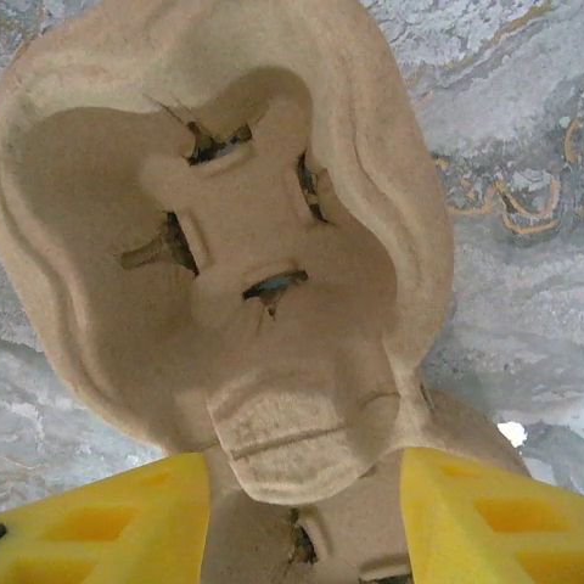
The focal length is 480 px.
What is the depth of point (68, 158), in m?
0.120
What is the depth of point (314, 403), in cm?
11.1
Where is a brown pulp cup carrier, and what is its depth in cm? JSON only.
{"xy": [213, 197], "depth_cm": 14.7}
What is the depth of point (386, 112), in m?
0.097
